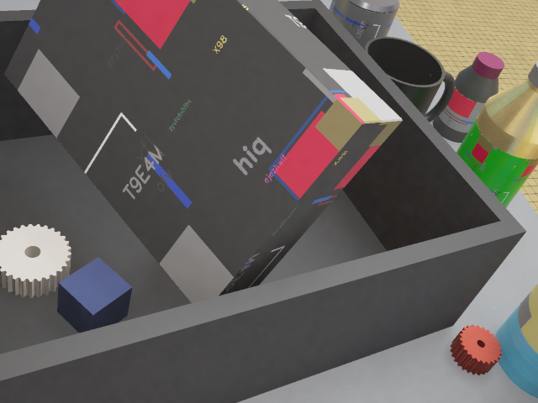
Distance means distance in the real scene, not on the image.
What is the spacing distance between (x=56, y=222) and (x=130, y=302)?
94mm

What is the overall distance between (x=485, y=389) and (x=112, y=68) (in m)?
0.364

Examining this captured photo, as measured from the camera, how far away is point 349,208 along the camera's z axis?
0.618 metres

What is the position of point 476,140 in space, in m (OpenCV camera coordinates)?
(0.181, -0.053, 0.586)

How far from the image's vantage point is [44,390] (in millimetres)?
329

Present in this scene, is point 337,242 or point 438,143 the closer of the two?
point 438,143

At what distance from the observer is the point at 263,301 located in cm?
37.2

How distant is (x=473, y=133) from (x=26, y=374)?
42.9 cm

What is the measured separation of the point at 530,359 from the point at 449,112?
12.04 inches

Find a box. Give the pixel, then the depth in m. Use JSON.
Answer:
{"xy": [201, 125], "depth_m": 0.387}

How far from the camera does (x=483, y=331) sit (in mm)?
535

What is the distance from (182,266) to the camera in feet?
1.338

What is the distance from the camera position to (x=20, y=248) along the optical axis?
47.5 centimetres

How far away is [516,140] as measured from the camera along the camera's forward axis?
558 mm

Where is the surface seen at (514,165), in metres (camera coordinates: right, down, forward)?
(0.210, -0.031, 0.575)

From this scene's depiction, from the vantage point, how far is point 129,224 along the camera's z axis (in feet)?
1.397

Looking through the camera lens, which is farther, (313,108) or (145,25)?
(145,25)

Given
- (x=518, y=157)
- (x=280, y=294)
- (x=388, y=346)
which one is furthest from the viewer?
(x=518, y=157)

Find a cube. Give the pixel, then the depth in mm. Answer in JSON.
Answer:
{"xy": [93, 297], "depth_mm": 444}
